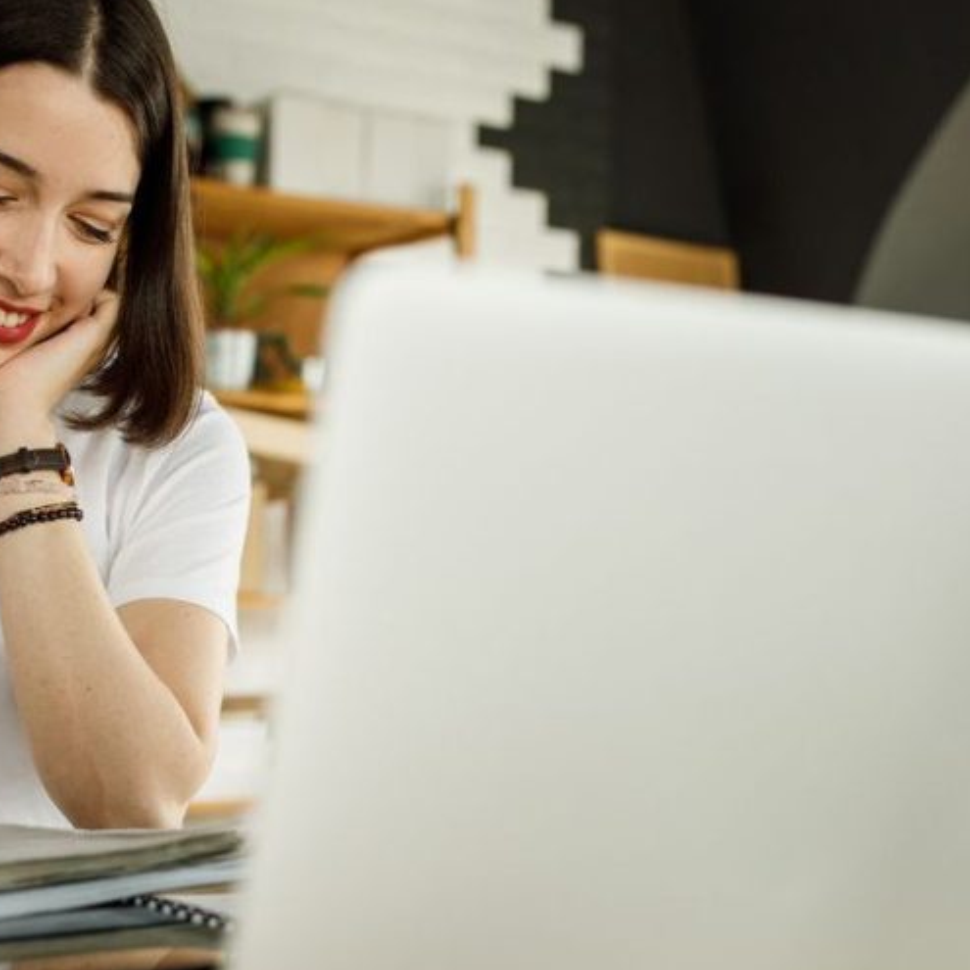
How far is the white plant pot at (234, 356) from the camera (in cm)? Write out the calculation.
Edge pixels: (231, 328), (231, 391)
Actual span: about 12.6 cm
Span in the image = 391 - 328 = 63 px
Focal length: about 1730 px
Depth = focal length * actual span / span in the image = 1730 * 12.6 / 63 = 346.0 cm
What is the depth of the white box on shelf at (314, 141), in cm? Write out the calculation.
Edge pixels: (313, 97), (313, 197)
Actual span: about 21.2 cm
Span in the image = 197 - 97 = 100 px
Depth = focal length * actual span / span in the image = 1730 * 21.2 / 100 = 366.8 cm
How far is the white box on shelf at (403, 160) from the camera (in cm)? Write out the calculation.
Edge pixels: (409, 114), (409, 207)
Actual span: about 20.5 cm
Span in the image = 207 - 114 = 93 px
Depth = focal length * actual span / span in the image = 1730 * 20.5 / 93 = 381.3 cm
